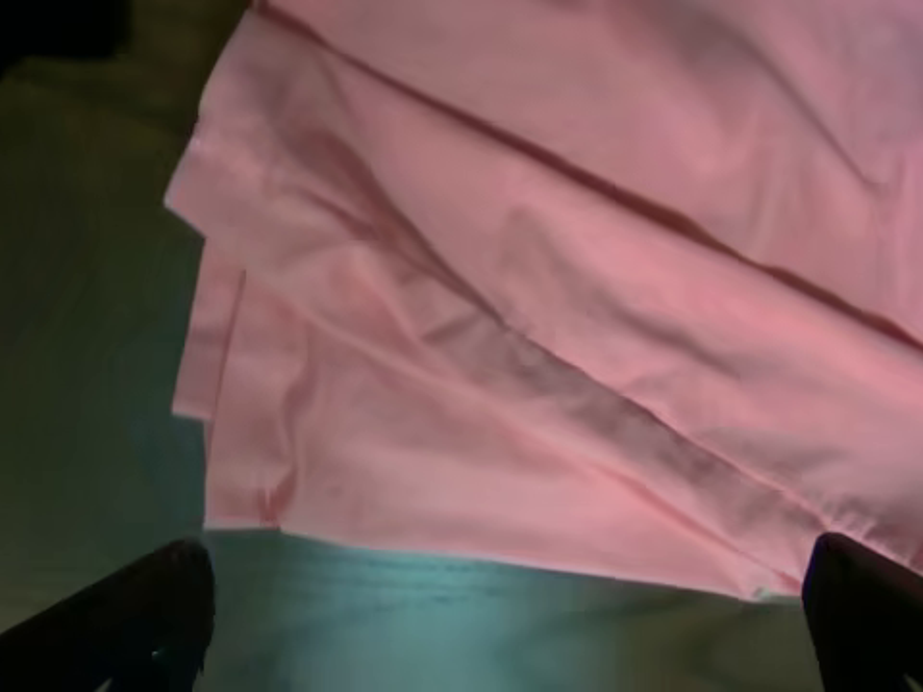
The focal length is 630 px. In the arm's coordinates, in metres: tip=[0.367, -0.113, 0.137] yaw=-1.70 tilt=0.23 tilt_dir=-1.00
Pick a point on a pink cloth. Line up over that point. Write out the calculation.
Pink cloth: pixel (652, 304)
Going straight down, the gripper lands at: (428, 328)
Gap right in the picture ≈ 0.085 m
Gap up in the picture ≈ 0.005 m
Picture right, in the arm's axes = (cos(yaw), sin(yaw)) = (cos(-1.70), sin(-1.70)) = (-0.129, -0.992)
Picture up, in the arm's axes = (-sin(yaw), cos(yaw)) = (0.992, -0.129)
Move = gap right × picture right + gap up × picture up = 0.085 × (-0.129, -0.992) + 0.005 × (0.992, -0.129) = (-0.006, -0.085) m
New position = tip + move = (0.367, -0.113) + (-0.006, -0.085) = (0.361, -0.198) m
Distance to move = √((-0.006)² + (-0.085)²) = 0.085 m
Lined up to begin with (within 0.02 m)? 0.085 ≥ 0.02, so no
